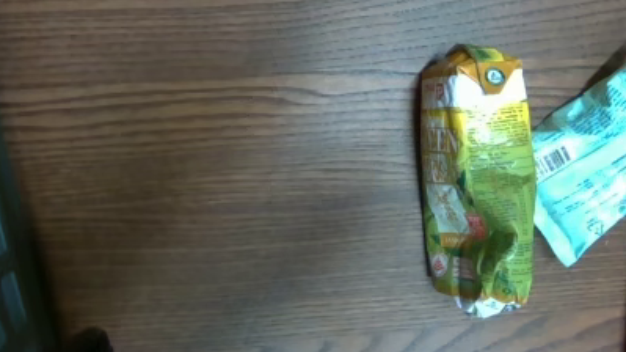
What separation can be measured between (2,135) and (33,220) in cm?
4.9

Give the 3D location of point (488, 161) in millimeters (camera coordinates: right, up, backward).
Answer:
(89, 8, -250)

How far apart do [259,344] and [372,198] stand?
0.113 metres

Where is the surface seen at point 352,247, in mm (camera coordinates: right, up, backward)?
(25, -43, -310)

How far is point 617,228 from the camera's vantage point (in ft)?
1.019

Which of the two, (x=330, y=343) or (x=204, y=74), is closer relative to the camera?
(x=204, y=74)

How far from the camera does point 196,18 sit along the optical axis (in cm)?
29.2

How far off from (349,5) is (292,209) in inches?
4.83

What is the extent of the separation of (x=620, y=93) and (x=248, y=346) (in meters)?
0.267

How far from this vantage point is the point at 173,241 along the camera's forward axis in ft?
1.011

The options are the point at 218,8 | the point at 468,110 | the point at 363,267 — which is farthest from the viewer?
the point at 363,267

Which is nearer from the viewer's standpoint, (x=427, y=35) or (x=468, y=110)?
(x=468, y=110)

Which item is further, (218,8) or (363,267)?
(363,267)

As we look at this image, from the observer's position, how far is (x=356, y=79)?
297 mm

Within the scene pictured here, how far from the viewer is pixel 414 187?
306mm

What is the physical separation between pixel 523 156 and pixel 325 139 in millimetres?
112

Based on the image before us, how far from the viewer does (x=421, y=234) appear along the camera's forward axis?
1.017 ft

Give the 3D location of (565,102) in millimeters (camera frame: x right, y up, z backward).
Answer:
(156, 45, -299)

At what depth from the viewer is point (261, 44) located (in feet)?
0.964

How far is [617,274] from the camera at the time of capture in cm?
31.5

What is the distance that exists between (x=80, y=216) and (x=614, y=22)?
1.105 feet

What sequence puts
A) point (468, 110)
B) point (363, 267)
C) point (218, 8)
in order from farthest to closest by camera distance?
point (363, 267) > point (218, 8) > point (468, 110)

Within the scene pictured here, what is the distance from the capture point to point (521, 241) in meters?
0.248
